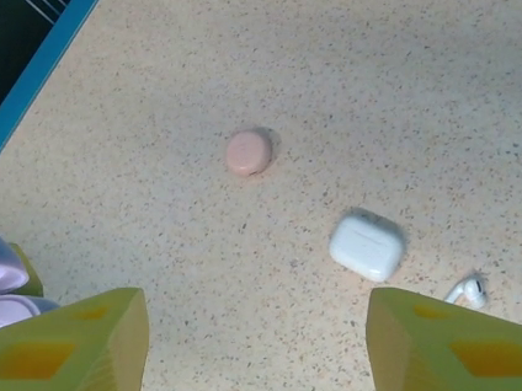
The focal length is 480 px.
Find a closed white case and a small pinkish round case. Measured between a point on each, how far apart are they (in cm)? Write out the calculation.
Closed white case: at (367, 245), depth: about 40.4 cm
Small pinkish round case: at (249, 150), depth: about 49.1 cm
Difference across the image: about 12.5 cm
Depth difference = 49.1 - 40.4 = 8.7 cm
Distance = sqrt(difference across the image^2 + depth difference^2) = sqrt(12.5^2 + 8.7^2) = 15.2 cm
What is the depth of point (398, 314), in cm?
7.7
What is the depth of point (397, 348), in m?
0.08
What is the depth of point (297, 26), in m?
0.57
